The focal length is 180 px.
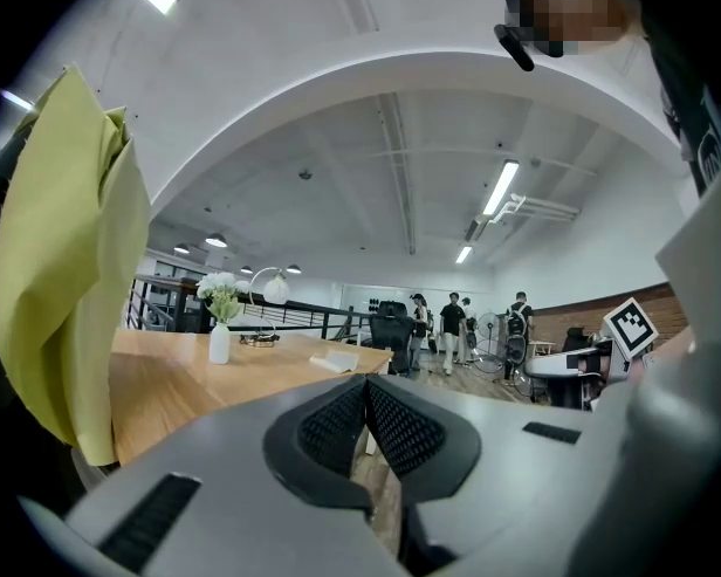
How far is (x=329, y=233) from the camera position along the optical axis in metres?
5.47

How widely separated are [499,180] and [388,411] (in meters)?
2.94

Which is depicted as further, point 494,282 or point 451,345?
point 494,282

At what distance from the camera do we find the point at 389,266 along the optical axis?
6.18 meters

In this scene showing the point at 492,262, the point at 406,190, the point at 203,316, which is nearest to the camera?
the point at 203,316

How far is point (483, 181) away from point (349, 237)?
403.4 centimetres

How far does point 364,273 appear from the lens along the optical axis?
6298 millimetres

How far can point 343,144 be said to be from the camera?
2.38 metres

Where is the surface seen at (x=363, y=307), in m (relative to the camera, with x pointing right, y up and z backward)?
(0.104, -0.679, -6.313)

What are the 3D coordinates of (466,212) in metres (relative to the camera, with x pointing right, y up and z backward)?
(2.406, 1.728, -3.454)

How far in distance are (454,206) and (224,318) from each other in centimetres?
426.6

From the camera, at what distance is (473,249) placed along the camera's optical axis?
14.052 feet

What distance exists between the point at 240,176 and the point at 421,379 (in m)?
5.54

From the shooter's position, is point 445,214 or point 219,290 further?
point 445,214

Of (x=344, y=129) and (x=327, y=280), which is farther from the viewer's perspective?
(x=327, y=280)

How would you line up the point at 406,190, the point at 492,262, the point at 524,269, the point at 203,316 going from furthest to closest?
the point at 492,262, the point at 524,269, the point at 406,190, the point at 203,316

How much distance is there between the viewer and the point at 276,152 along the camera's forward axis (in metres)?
2.54

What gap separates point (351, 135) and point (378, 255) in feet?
14.28

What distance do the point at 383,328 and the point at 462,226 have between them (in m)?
3.70

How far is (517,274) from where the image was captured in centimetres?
388.9

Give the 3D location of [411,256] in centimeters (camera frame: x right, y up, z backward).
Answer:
(182.0, 113.1, -609.3)

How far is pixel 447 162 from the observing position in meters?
2.33

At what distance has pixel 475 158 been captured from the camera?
6.820 feet
